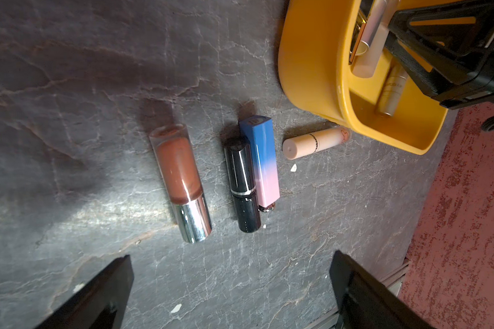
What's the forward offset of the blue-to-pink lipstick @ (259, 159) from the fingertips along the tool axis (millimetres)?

78 millimetres

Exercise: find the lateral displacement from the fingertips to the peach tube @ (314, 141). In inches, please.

right: 3.1 inches

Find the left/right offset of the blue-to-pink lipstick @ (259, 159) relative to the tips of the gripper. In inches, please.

right: 0.9 inches

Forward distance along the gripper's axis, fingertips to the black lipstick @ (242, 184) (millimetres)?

68 millimetres

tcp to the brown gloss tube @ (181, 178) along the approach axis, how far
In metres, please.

0.044 metres

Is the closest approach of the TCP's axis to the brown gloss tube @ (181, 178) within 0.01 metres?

nope

